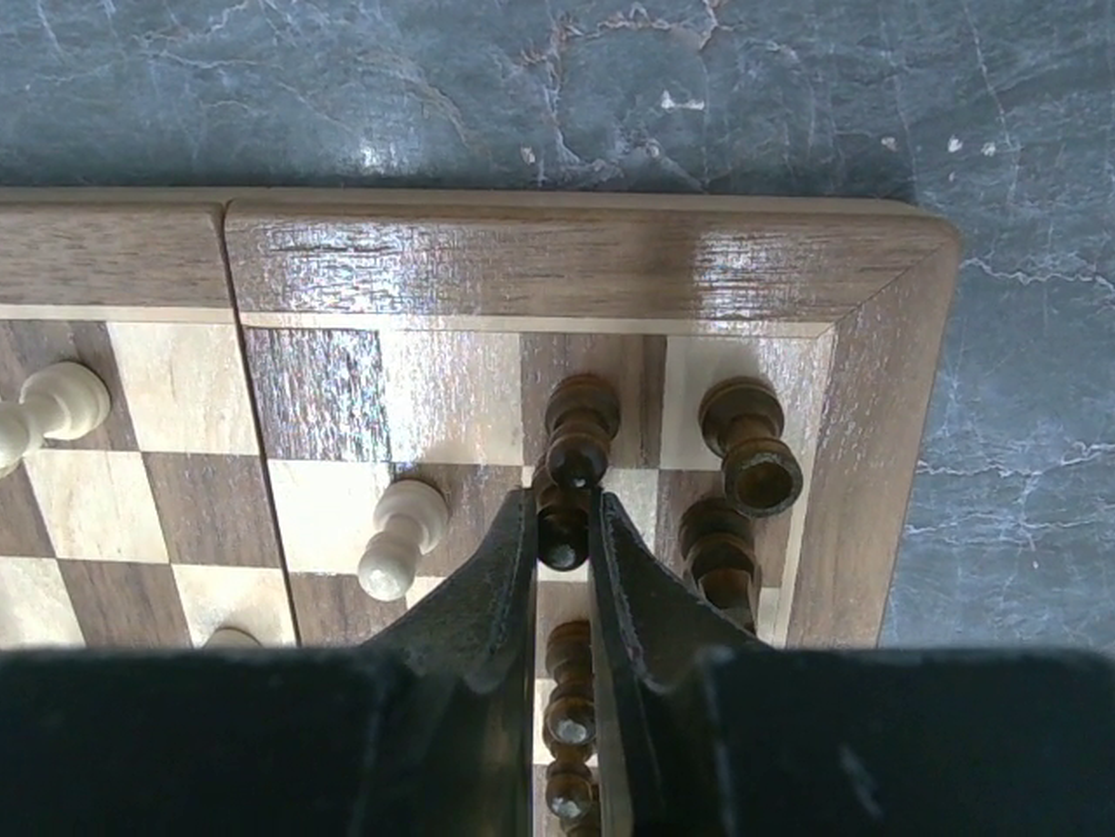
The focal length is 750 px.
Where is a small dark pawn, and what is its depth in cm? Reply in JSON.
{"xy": [581, 419], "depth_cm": 15.1}
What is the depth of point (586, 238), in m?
0.144
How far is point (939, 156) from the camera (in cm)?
15.8
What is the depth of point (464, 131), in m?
0.162
